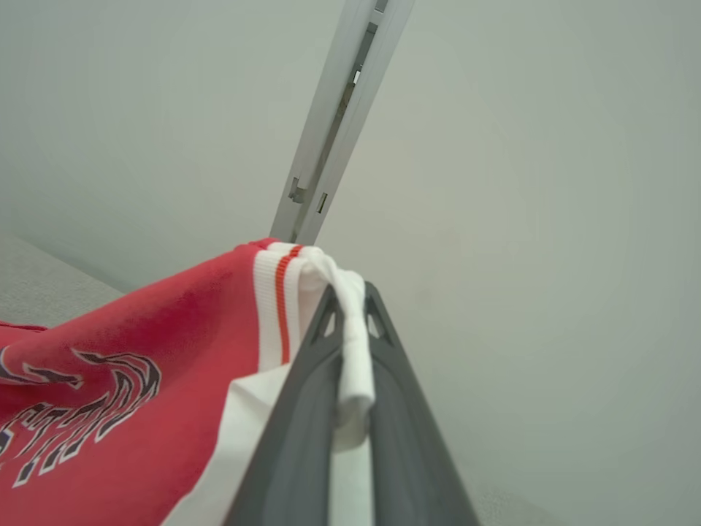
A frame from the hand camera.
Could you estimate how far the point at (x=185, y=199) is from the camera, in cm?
63.1 cm.

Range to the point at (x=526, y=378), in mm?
644 mm.

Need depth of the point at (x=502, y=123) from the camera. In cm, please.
50.5 cm.

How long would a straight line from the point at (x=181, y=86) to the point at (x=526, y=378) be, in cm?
76.1 cm.

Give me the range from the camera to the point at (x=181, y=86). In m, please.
0.559 m.

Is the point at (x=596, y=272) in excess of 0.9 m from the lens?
Nope.

